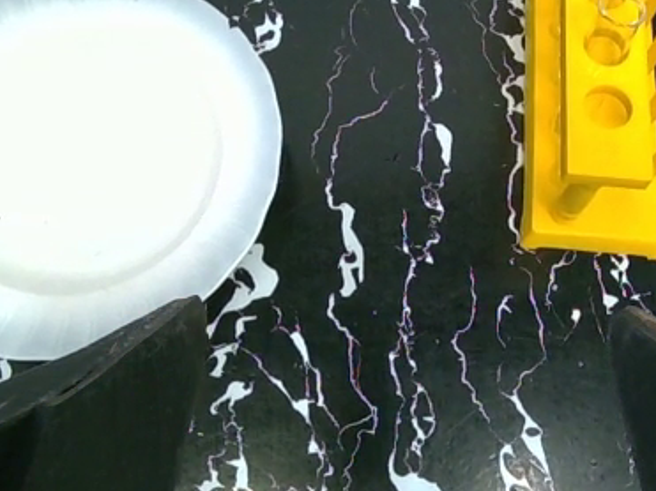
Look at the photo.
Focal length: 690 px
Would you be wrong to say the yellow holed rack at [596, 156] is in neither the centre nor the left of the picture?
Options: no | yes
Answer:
no
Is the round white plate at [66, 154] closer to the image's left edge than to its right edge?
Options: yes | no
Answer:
yes
